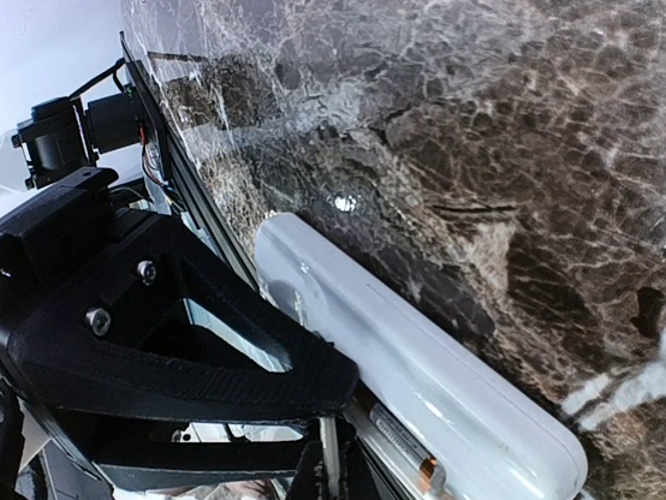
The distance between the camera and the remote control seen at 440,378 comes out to 82 mm.
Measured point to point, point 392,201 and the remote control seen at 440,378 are 43 mm apart.
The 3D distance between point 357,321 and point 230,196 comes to 144 mm.
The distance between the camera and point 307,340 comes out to 101 mm.
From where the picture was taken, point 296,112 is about 125 mm away.
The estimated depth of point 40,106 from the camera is 324 mm.
